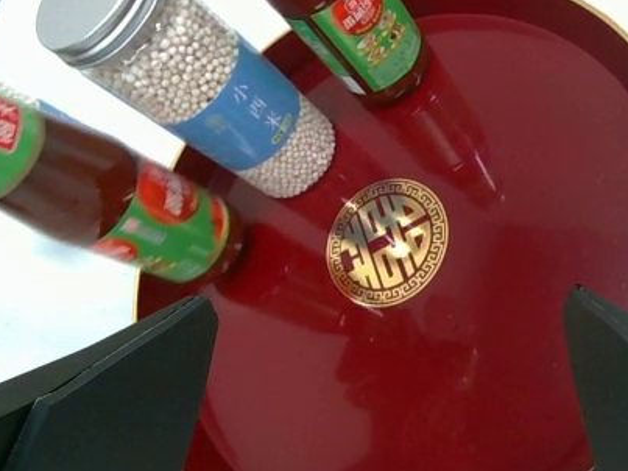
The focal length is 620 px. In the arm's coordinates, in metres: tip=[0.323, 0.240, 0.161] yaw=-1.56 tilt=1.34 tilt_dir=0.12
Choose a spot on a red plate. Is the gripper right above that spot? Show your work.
Red plate: at (390, 426)
Where the gripper would land: (535, 397)
Error right in the picture ≈ -0.070 m
Error up in the picture ≈ -0.006 m
Picture right, in the arm's axes = (cos(yaw), sin(yaw)) = (cos(-1.56), sin(-1.56)) = (0.011, -1.000)
Picture up, in the arm's axes = (-sin(yaw), cos(yaw)) = (1.000, 0.011)
Move = error right × picture right + error up × picture up = -0.070 × (0.011, -1.000) + (-0.006) × (1.000, 0.011) = (-0.007, 0.070) m
New position = tip + move = (0.323, 0.240) + (-0.007, 0.070) = (0.316, 0.310) m
Length of the move = √((-0.007)² + 0.070²) = 0.070 m
Lined up (within 0.02 m)? 0.070 ≥ 0.02, so no
